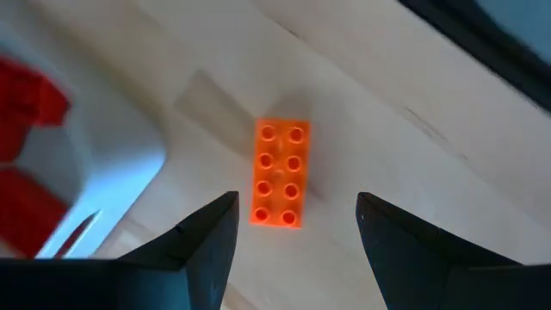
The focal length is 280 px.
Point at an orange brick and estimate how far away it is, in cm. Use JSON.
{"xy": [280, 173], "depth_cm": 16.3}
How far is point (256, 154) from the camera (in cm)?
16.2
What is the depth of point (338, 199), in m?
0.19
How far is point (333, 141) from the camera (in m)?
0.18
